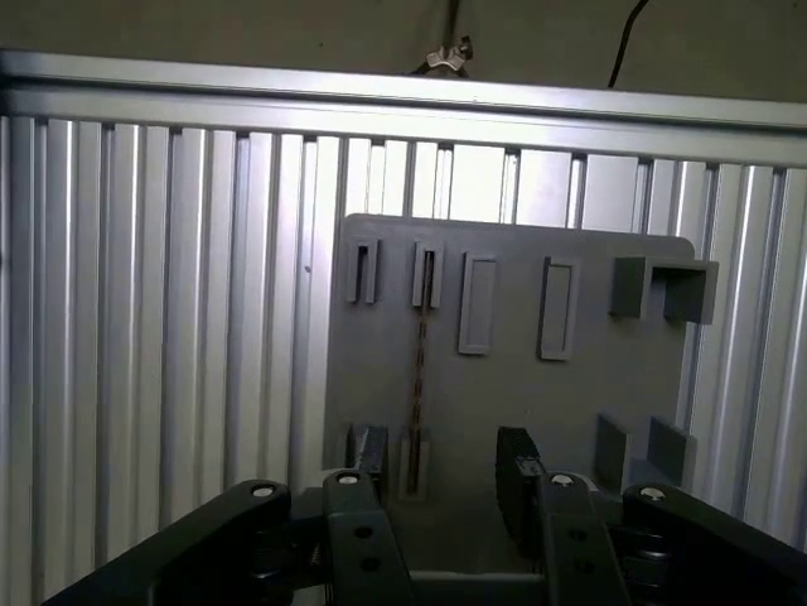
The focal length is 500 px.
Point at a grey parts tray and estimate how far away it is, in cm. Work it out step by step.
Location: (559, 325)
Edges: (328, 387), (674, 411)
Apparent span = √((674 − 328)² + (411 − 387)²) = 347 px
Physical span ≈ 20.6 cm
Depth = focal length × physical span ÷ apparent span = 500 × 20.6 ÷ 347 = 29.7 cm
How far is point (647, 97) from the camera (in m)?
0.286
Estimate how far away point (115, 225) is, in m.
0.293
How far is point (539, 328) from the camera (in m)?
0.288
